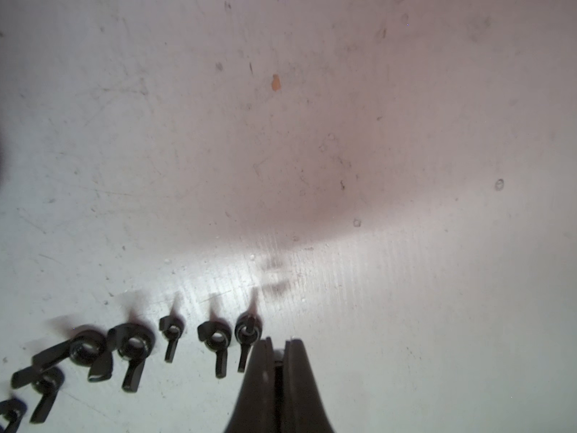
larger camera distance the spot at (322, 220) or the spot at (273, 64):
the spot at (322, 220)
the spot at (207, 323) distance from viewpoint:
13.9cm
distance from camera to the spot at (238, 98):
11.5cm
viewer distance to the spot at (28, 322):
13.8cm
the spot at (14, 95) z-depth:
10.7cm
